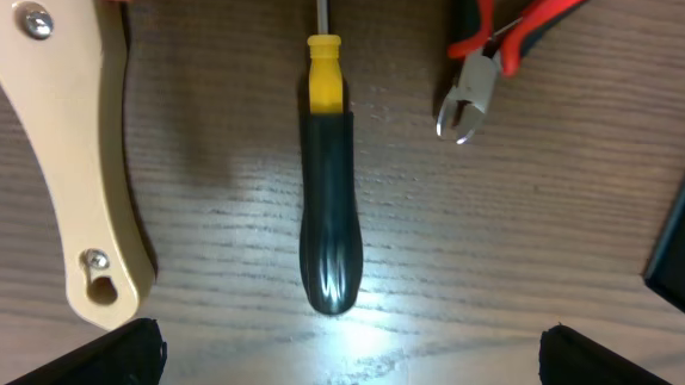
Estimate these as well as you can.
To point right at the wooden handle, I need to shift 8.8 centimetres left and 5.8 centimetres up.
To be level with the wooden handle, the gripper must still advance 4.9 centimetres.
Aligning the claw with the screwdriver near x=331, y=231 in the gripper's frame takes 0.7 centimetres left and 0.6 centimetres up.
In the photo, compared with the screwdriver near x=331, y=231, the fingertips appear lower.
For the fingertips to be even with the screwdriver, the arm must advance 4.5 centimetres.
